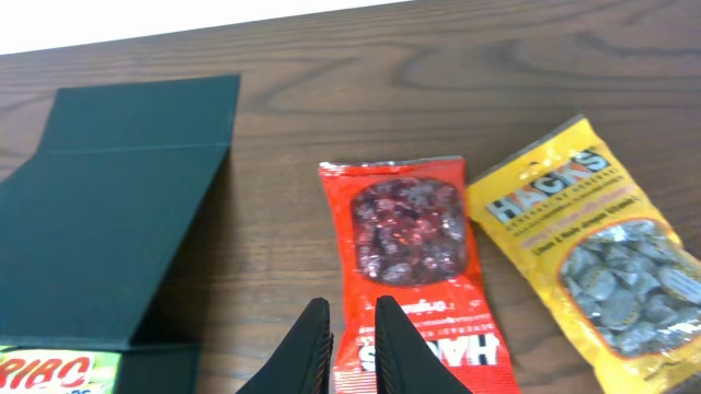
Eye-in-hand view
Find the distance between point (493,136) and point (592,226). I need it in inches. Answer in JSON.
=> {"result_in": 3.9}
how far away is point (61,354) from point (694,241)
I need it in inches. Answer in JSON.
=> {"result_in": 17.7}
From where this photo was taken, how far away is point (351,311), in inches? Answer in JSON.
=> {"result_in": 9.4}
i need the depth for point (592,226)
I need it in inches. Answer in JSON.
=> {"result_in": 9.2}
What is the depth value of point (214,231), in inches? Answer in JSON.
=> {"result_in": 11.6}
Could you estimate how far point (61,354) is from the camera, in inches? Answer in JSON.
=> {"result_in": 9.7}
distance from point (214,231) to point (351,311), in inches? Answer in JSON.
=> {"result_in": 5.3}
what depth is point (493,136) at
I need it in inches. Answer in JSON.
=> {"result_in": 11.5}
